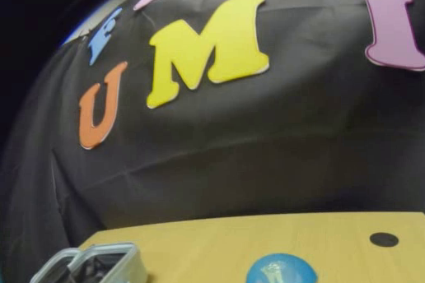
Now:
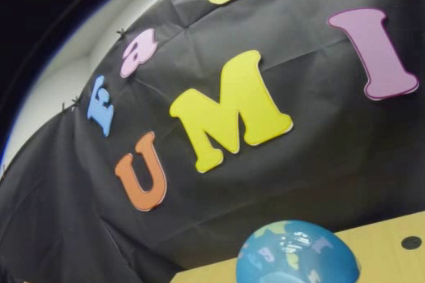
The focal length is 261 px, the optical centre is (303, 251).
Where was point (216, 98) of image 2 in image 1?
[199, 29]
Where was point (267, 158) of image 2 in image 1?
[225, 100]
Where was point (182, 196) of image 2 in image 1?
[124, 135]
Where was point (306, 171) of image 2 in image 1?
[267, 124]
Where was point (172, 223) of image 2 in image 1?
[103, 167]
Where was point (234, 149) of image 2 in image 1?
[192, 84]
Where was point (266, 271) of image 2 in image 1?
moved
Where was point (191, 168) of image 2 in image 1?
[142, 102]
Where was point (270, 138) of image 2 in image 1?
[237, 77]
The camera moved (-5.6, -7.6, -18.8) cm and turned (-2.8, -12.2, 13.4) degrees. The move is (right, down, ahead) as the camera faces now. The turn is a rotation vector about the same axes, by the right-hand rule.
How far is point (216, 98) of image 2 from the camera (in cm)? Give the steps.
In image 1: (199, 29)
Lens distortion: too large to triangulate
Depth by eye: about 59.5 cm
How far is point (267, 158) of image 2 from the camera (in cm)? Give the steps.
In image 1: (225, 100)
Lens distortion: too large to triangulate
Depth by eye: about 68.3 cm
